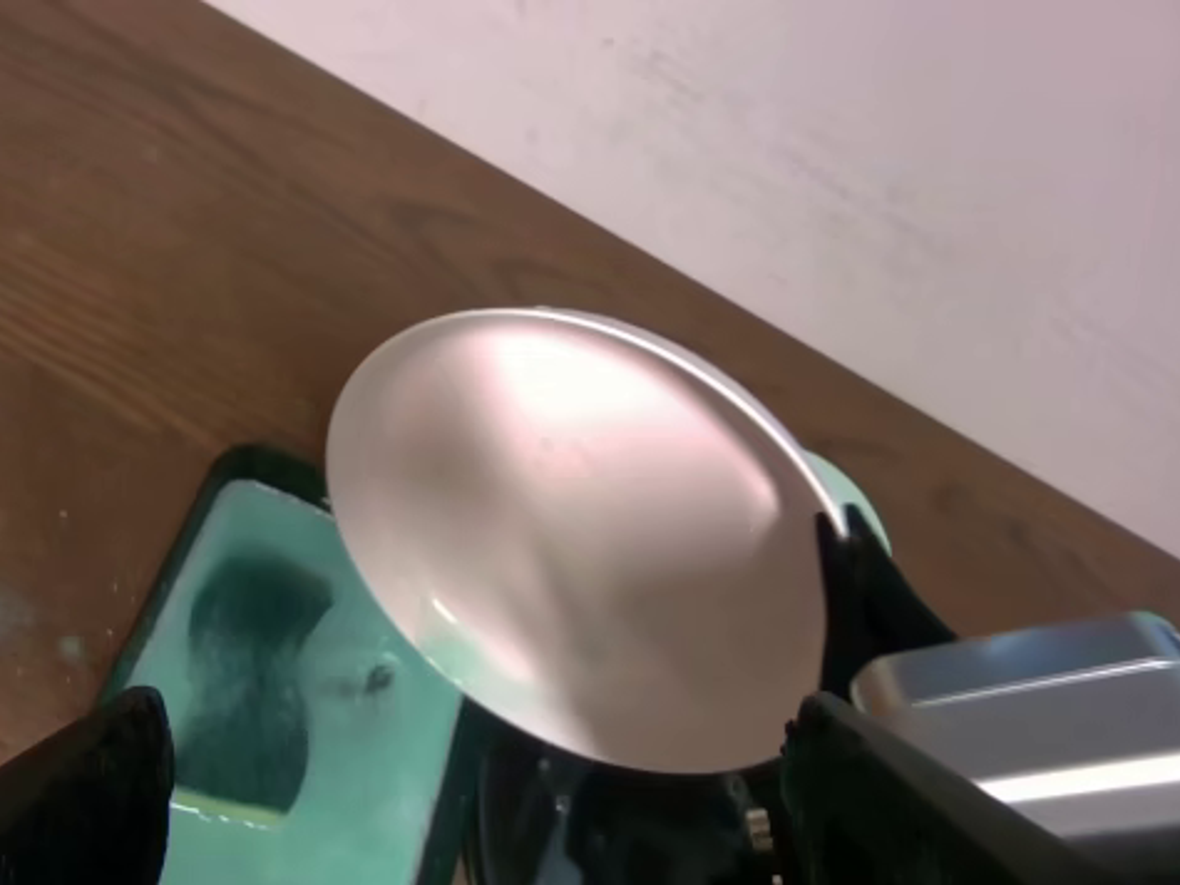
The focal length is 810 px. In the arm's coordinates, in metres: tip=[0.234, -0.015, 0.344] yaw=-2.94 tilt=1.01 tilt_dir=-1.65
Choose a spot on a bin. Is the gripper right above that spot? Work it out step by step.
Bin: at (252, 620)
Where the gripper would land: (177, 843)
Error right in the picture ≈ 0.019 m
Error up in the picture ≈ 0.110 m
Picture right, in the arm's axes = (cos(yaw), sin(yaw)) = (cos(-2.94), sin(-2.94)) = (-0.980, -0.200)
Picture up, in the arm's axes = (-sin(yaw), cos(yaw)) = (0.200, -0.980)
Move = error right * picture right + error up * picture up = 0.019 * (-0.980, -0.200) + 0.110 * (0.200, -0.980) = (0.003, -0.112) m
New position = tip + move = (0.234, -0.015) + (0.003, -0.112) = (0.237, -0.127) m
Distance to move = sqrt(0.003^2 + (-0.112)^2) = 0.112 m
Lined up (within 0.02 m)? 0.112 >= 0.02, so no
